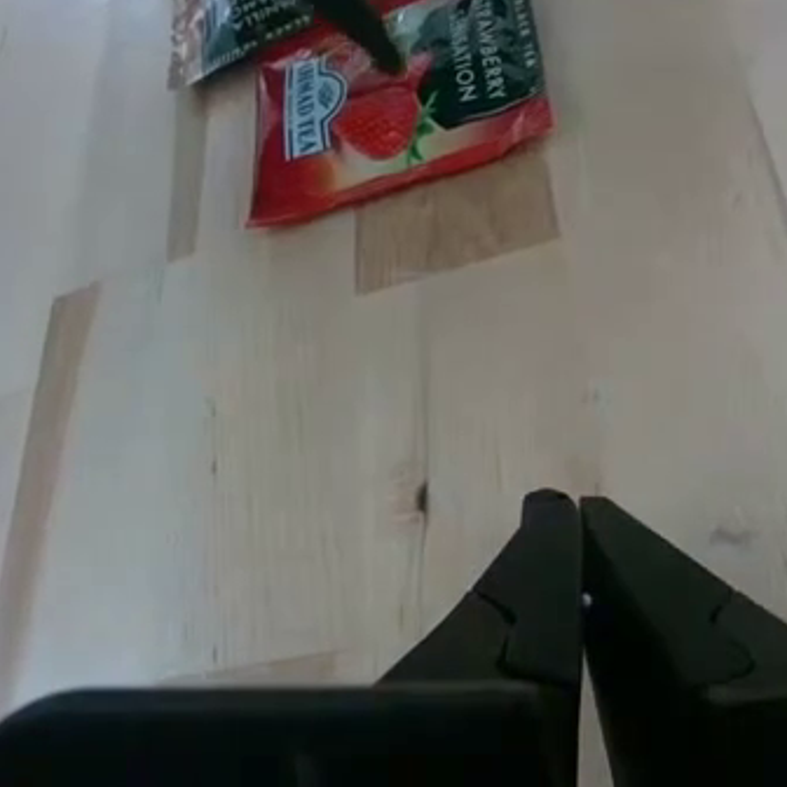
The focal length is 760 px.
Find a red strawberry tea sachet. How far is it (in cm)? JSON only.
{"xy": [368, 132], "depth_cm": 18.3}
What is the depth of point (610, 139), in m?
0.16
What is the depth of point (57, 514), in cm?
16.6
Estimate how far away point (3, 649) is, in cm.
15.6
